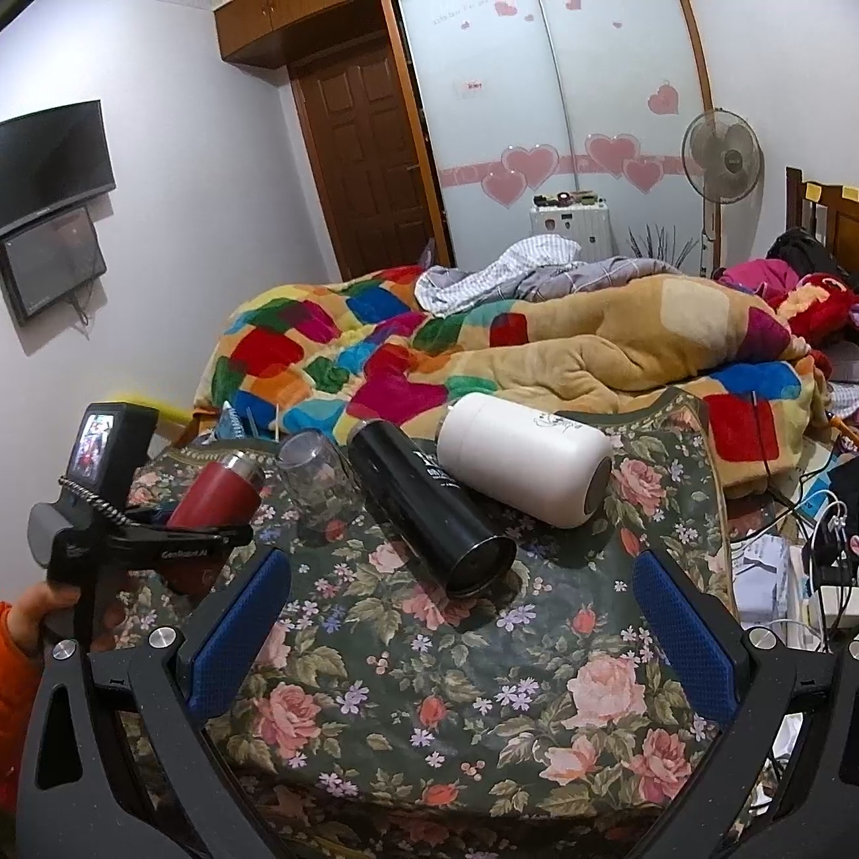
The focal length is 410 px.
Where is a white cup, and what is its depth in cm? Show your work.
Position in the image: (524, 458)
Edges: (507, 504), (540, 411)
Size in the image = sqrt((540 - 507)**2 + (504 - 411)**2) = 99 px
True size ~ 7.9 cm
Distance = focal length * true size / size in the image = 410 * 7.9 / 99 = 32.7 cm
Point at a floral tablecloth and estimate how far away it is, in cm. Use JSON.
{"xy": [457, 673], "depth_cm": 25.6}
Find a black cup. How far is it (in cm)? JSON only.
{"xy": [431, 504], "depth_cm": 30.5}
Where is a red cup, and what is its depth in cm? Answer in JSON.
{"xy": [217, 497], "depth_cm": 28.2}
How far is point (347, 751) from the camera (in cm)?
21.7
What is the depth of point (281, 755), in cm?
21.5
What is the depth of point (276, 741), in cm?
22.5
